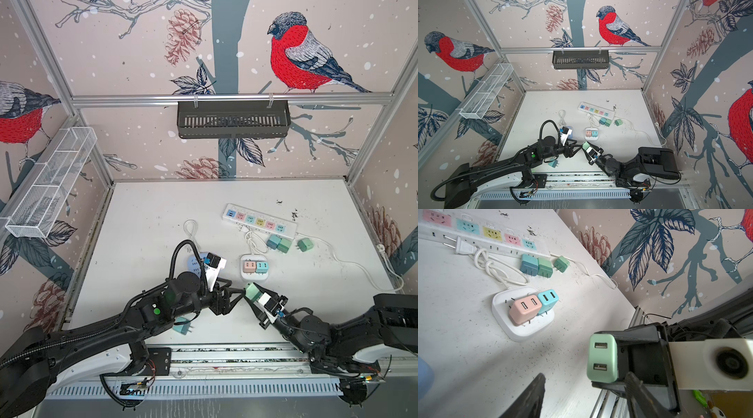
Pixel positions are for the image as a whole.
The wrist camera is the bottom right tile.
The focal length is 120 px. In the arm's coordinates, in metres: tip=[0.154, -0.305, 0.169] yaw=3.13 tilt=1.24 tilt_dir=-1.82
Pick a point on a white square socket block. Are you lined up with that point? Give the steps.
White square socket block: pixel (519, 333)
Going straight down, the gripper lands at: (529, 399)
Gap right in the picture ~ -0.049 m
Gap up in the picture ~ 0.084 m
Picture right, in the arm's axes = (cos(yaw), sin(yaw)) = (cos(3.13), sin(3.13)) = (-1.000, 0.012)
Picture up, in the arm's axes = (-sin(yaw), cos(yaw)) = (-0.012, -1.000)
Move = gap right * picture right + gap up * picture up = -0.049 * (-1.000, 0.012) + 0.084 * (-0.012, -1.000) = (0.048, -0.085) m
New position = tip + move = (0.154, -0.305) + (0.048, -0.085) = (0.202, -0.390) m
Length of the move = sqrt(0.048**2 + (-0.085)**2) = 0.098 m
Lined up (within 0.02 m)? 0.098 >= 0.02, so no
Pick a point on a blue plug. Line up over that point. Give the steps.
Blue plug: pixel (547, 300)
Going straight down, the gripper lands at: (529, 399)
Gap right in the picture ~ -0.027 m, after correcting for the viewing angle (in raw pixels, the point is right of the landing spot)
Gap up in the picture ~ 0.133 m
Picture right, in the arm's axes = (cos(yaw), sin(yaw)) = (cos(3.13), sin(3.13)) = (-1.000, 0.012)
Picture up, in the arm's axes = (-sin(yaw), cos(yaw)) = (-0.012, -1.000)
Move = gap right * picture right + gap up * picture up = -0.027 * (-1.000, 0.012) + 0.133 * (-0.012, -1.000) = (0.025, -0.133) m
New position = tip + move = (0.154, -0.305) + (0.025, -0.133) = (0.179, -0.438) m
Length of the move = sqrt(0.025**2 + (-0.133)**2) = 0.135 m
Lined up before moving (within 0.02 m)? 0.135 >= 0.02, so no
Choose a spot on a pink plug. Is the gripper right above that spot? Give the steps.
Pink plug: pixel (523, 310)
Going straight down, the gripper lands at: (529, 399)
Gap right in the picture ~ -0.056 m
Gap up in the picture ~ 0.097 m
Picture right, in the arm's axes = (cos(yaw), sin(yaw)) = (cos(3.13), sin(3.13)) = (-1.000, 0.012)
Picture up, in the arm's axes = (-sin(yaw), cos(yaw)) = (-0.012, -1.000)
Move = gap right * picture right + gap up * picture up = -0.056 * (-1.000, 0.012) + 0.097 * (-0.012, -1.000) = (0.055, -0.098) m
New position = tip + move = (0.154, -0.305) + (0.055, -0.098) = (0.209, -0.403) m
Length of the move = sqrt(0.055**2 + (-0.098)**2) = 0.112 m
Lined up (within 0.02 m)? 0.112 >= 0.02, so no
